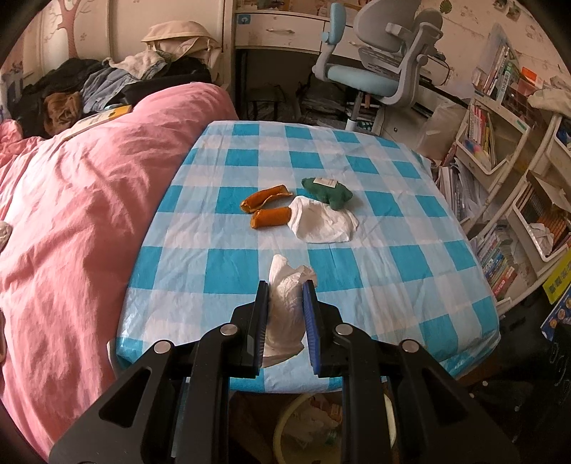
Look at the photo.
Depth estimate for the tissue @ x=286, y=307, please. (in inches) 4.3 inches
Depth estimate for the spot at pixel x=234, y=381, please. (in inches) 6.0 inches
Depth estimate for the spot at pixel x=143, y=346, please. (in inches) 5.9 inches
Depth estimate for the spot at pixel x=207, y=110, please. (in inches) 18.3 inches
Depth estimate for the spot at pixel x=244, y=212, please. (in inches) 10.9 inches
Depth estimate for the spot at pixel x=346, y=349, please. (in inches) 2.7 inches
